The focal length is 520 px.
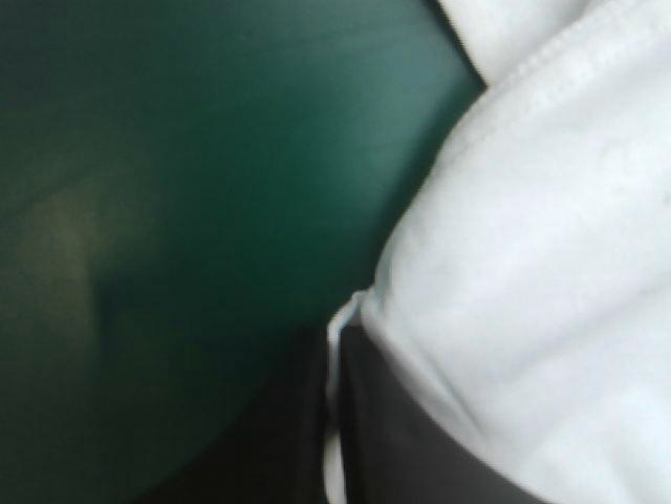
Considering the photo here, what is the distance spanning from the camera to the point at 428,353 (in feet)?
0.367

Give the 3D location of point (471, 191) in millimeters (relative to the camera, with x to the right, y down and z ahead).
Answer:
(29, -7, 108)

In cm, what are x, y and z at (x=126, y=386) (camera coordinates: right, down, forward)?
(-4.7, 3.7, 11.9)

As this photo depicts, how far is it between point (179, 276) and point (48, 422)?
0.047 meters

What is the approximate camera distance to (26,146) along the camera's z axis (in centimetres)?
10.6

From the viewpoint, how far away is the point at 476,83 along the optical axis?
109 millimetres

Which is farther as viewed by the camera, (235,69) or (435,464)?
(235,69)

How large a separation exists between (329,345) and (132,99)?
0.065 meters

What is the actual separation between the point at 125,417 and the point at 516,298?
0.304 ft

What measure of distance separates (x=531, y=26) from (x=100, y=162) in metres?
0.092

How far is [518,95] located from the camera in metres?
0.106

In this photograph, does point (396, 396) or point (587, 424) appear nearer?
point (396, 396)

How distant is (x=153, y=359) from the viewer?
118 millimetres

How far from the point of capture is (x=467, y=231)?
109 mm

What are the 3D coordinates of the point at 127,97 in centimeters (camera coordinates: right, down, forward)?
(-4.1, -2.6, 10.5)

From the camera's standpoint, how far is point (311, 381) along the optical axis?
0.297 ft

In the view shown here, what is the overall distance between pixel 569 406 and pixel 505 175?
0.057m

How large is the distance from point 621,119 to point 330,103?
0.194 ft

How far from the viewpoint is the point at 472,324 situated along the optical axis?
11.1 cm

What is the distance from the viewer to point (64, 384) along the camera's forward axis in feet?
0.390

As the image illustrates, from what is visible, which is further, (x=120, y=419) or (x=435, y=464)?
(x=120, y=419)
